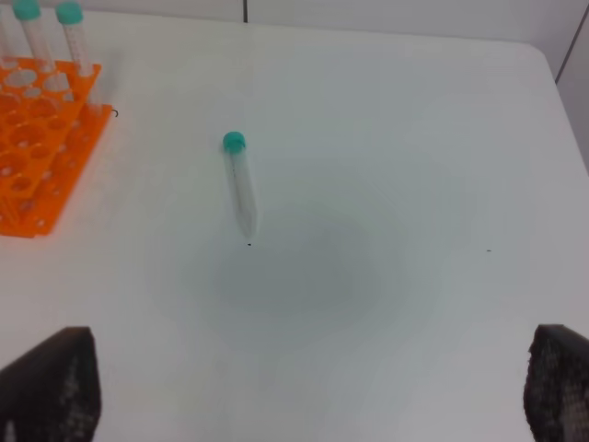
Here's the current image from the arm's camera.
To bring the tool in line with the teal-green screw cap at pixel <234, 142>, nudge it left.
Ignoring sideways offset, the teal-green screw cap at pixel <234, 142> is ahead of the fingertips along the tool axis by 44.1 centimeters.
